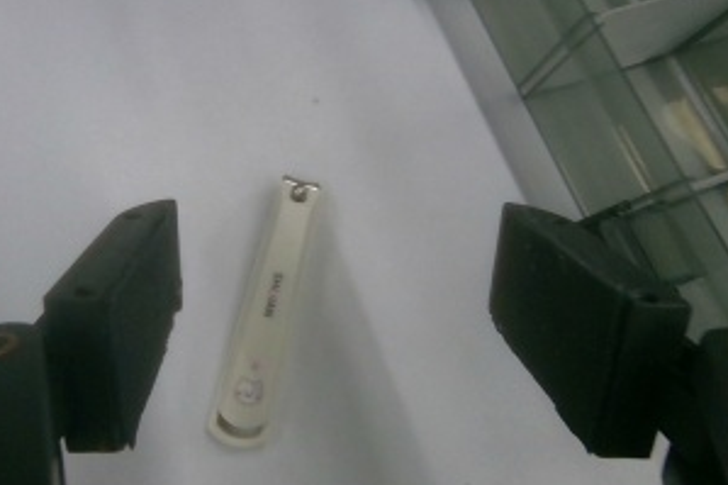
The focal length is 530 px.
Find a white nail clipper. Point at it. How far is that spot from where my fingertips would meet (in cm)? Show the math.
Where the fingertips would meet: at (330, 230), depth ≈ 11.2 cm
White nail clipper: at (242, 413), depth ≈ 12.9 cm
Ahead = object depth − fingertip depth = 12.9 − 11.2 = 1.7 cm
Right of the fingertips ≈ -2.0 cm
Down from the fingertips ≈ 4.5 cm
Distance = √(ahead² + right² + down²) = √(1.7² + (-2.0)² + 4.5²) = 5.2 cm
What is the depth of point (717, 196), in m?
0.169
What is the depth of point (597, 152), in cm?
14.7
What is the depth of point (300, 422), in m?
0.138
